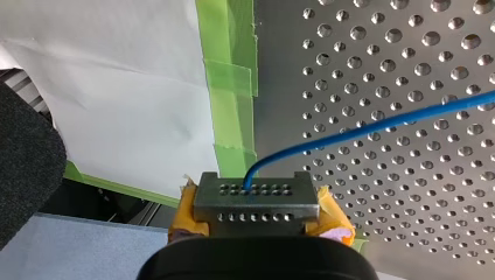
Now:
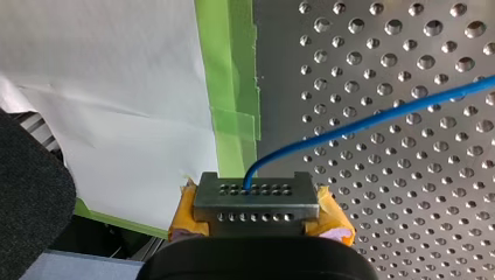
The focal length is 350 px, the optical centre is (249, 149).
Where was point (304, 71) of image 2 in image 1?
[306, 15]
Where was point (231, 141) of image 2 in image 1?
[227, 98]
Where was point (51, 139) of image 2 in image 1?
[39, 99]
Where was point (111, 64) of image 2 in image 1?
[97, 13]
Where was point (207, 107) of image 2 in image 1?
[201, 60]
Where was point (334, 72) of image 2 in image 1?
[339, 18]
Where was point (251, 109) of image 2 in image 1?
[248, 61]
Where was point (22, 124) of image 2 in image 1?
[7, 82]
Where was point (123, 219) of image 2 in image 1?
[115, 183]
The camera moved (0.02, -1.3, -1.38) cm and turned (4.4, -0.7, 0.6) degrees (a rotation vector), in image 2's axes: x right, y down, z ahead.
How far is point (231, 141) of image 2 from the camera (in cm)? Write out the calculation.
In image 1: (227, 98)
Lens distortion: small
With the camera's turn undone = (227, 98) rotated by (-4.4, 0.7, -0.6) degrees = (231, 125)
Parallax in y = 125 − 141 = -16 px
Pixels from centre = 125 − 149 = -24 px
Depth = (focal length × move down − pixels from centre × move ahead) / parallax = (350 × (-1.3) − (-24) × (-1.38)) / (-16) = (-455 − 33.12) / (-16) = -488.12 / (-16) = 30.5 cm
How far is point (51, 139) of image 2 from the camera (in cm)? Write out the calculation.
In image 1: (39, 99)
Lens distortion: small
With the camera's turn undone = (39, 99) rotated by (-4.4, 0.7, -0.6) degrees = (46, 129)
Parallax in y = 129 − 139 = -10 px
Pixels from centre = 129 − 149 = -20 px
Depth = (focal length × move down − pixels from centre × move ahead) / parallax = (350 × (-1.3) − (-20) × (-1.38)) / (-10) = (-455 − 27.6) / (-10) = -482.6 / (-10) = 48.3 cm
